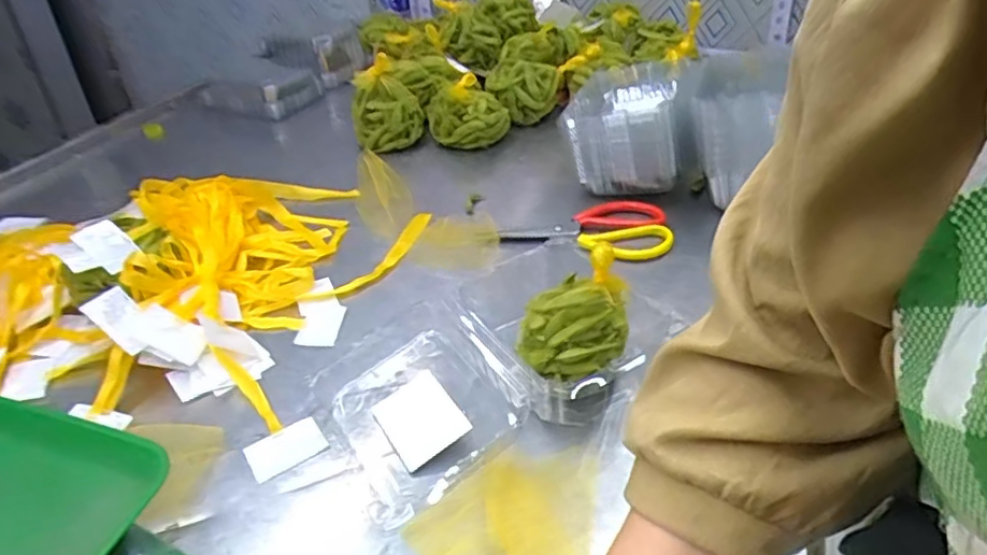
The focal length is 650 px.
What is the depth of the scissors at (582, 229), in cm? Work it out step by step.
Edge pixels: (501, 231), (660, 257)
Physical size across the line of sight ~ 19.3 cm
Apparent size = sqrt((660 - 501)**2 + (257 - 231)**2) = 161 px
Distance from the camera = focal length * physical size / apparent size = 650 * 19.3 / 161 = 77.9 cm
